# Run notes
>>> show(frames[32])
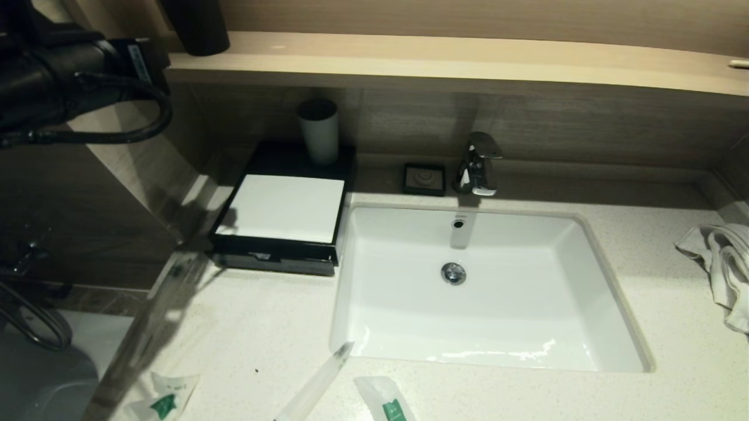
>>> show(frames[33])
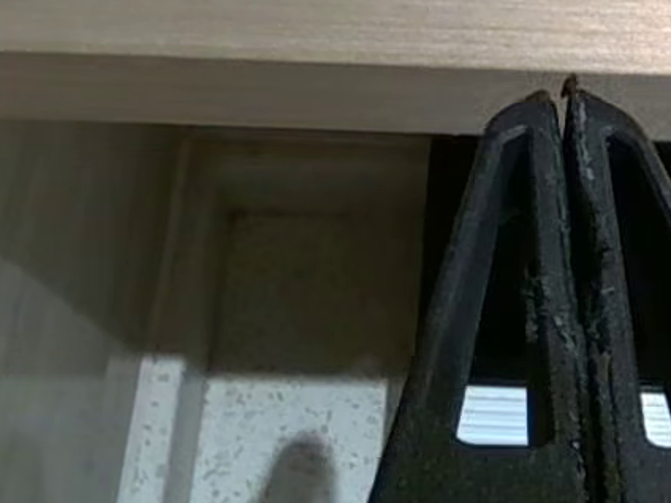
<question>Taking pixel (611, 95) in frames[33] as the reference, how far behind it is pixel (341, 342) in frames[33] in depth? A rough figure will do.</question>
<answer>About 30 cm</answer>
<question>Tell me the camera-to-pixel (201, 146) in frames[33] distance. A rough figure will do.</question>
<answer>About 47 cm</answer>
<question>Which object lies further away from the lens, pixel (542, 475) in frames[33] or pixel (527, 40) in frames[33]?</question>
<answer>Pixel (527, 40) in frames[33]</answer>
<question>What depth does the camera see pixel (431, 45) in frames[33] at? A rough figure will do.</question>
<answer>About 17 cm</answer>
